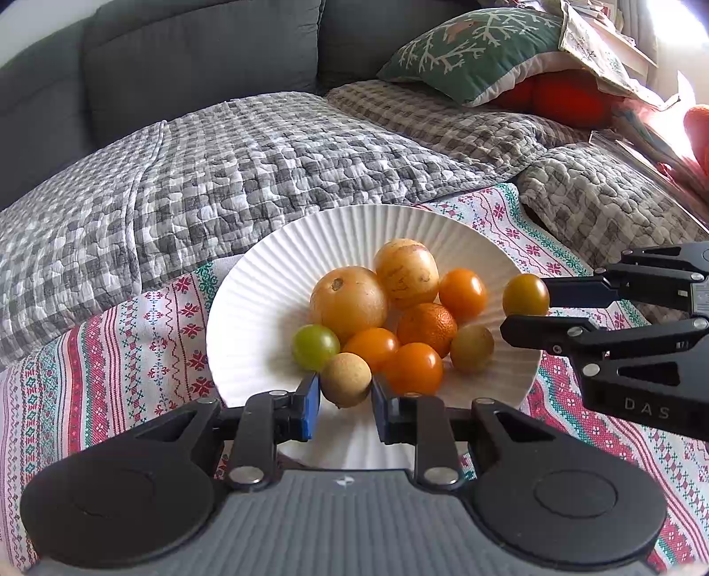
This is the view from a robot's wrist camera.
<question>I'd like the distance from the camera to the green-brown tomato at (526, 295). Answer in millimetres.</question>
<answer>Roughly 159 mm from the viewpoint.</answer>
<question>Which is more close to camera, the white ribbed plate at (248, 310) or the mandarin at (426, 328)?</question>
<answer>The mandarin, it seems.</answer>
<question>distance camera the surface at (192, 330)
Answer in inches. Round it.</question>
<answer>That's 9 in.</answer>
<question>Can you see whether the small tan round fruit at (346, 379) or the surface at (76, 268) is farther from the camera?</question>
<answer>I'd go with the surface at (76, 268).</answer>
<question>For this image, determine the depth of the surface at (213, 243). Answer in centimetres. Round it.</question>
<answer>Roughly 28 cm.</answer>
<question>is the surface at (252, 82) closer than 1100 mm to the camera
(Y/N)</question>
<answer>Y.</answer>
